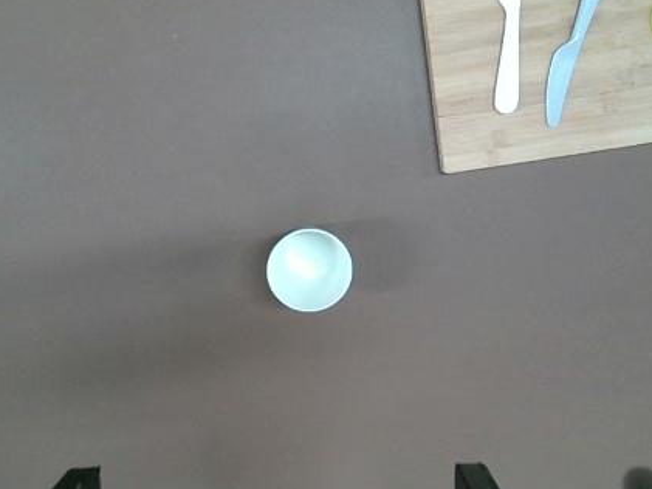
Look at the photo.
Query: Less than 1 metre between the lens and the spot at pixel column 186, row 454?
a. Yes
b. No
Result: a.
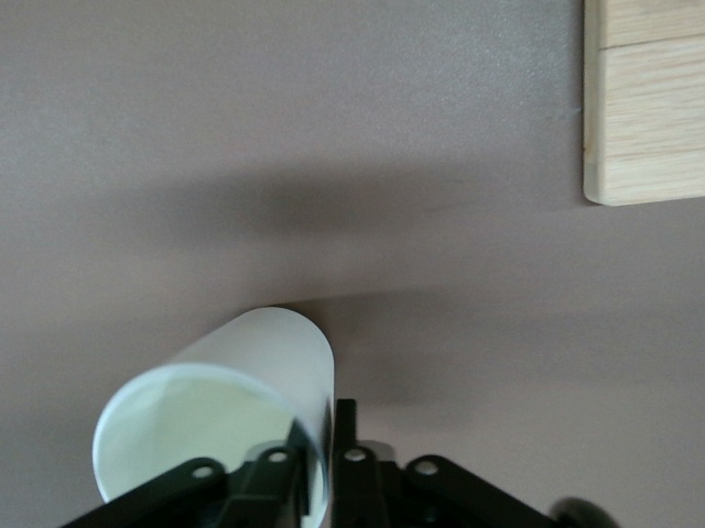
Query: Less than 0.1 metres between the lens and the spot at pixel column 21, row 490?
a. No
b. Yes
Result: a.
